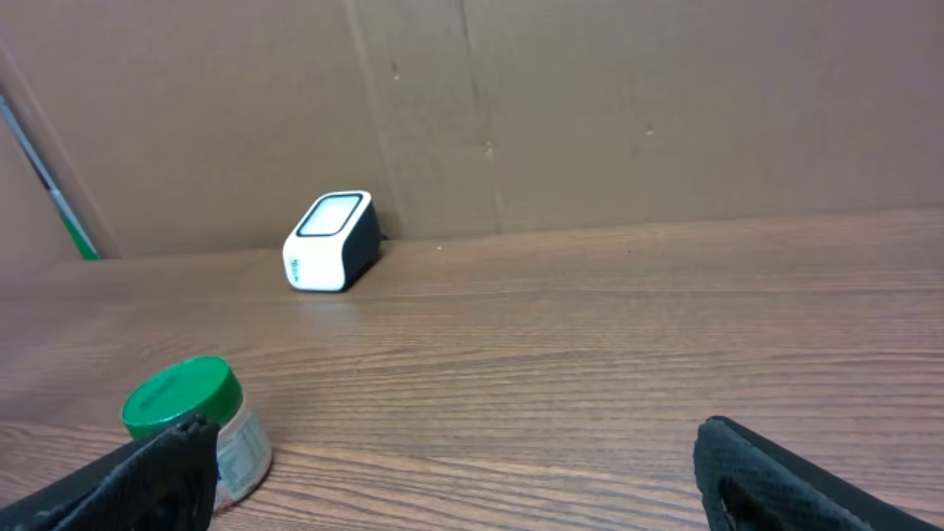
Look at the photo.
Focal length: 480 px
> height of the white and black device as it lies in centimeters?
8.6 cm
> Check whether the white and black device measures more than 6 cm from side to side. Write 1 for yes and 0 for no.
1
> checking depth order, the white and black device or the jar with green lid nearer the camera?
The jar with green lid
